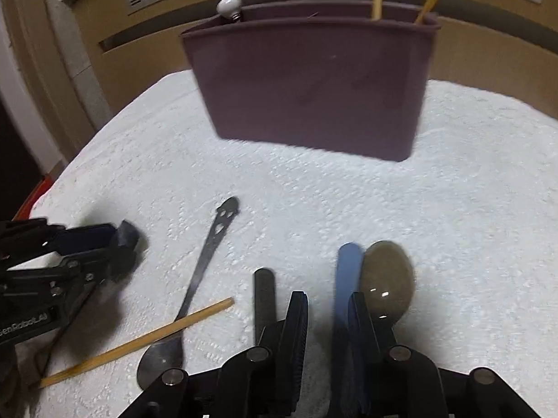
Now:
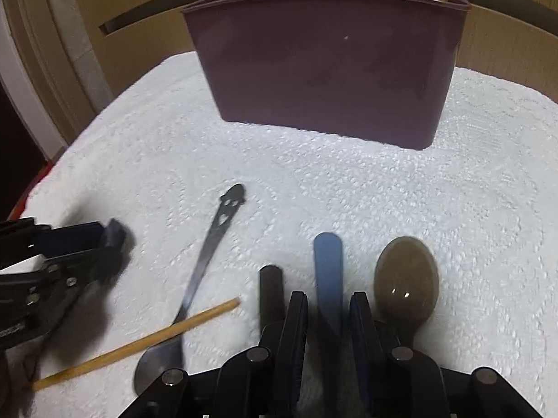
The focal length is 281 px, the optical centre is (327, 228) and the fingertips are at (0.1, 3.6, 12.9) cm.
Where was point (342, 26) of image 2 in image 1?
[325, 50]
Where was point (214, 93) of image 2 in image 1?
[210, 112]
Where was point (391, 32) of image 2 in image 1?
[369, 55]
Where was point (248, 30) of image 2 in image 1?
[240, 54]
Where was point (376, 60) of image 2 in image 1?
[357, 81]
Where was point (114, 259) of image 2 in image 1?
[128, 258]
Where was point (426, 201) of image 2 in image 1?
[404, 208]
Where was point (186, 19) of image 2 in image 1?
[183, 43]
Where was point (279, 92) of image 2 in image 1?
[269, 112]
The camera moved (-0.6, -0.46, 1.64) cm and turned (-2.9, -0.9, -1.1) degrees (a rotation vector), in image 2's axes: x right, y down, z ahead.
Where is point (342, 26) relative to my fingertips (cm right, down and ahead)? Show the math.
In image 1: (325, 50)
Lens distortion: too large to triangulate
Depth ≈ 12.4 cm
Right of the camera ≈ 0.8 cm
Down from the camera ≈ -11.1 cm
Offset = (right, down, depth) - fingertips = (0.8, -11.1, 12.4) - (0.1, 3.6, 12.9) = (0.7, -14.7, -0.5) cm
Between the fingers? no
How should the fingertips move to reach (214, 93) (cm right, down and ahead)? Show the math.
In image 1: (210, 112)
Lens distortion: too large to triangulate
Depth ≈ 19.2 cm
Right of the camera ≈ -9.0 cm
Down from the camera ≈ -10.8 cm
Offset = (right, down, depth) - fingertips = (-9.0, -10.8, 19.2) - (0.1, 3.6, 12.9) = (-9.1, -14.4, 6.3) cm
Between the fingers? no
